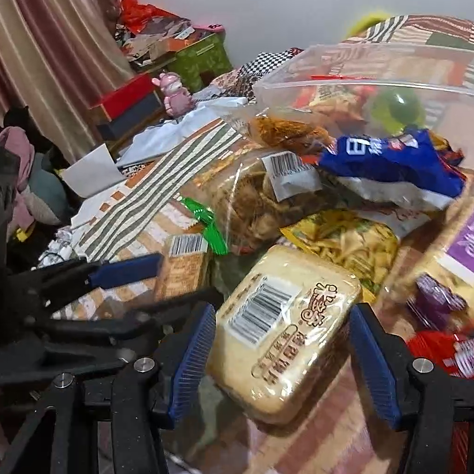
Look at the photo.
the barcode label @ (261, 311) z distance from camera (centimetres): 12.1
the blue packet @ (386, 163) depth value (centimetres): 13.6
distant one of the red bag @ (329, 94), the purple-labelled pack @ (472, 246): red bag
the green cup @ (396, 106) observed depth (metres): 0.195
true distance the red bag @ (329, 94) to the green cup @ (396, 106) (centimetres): 5.6
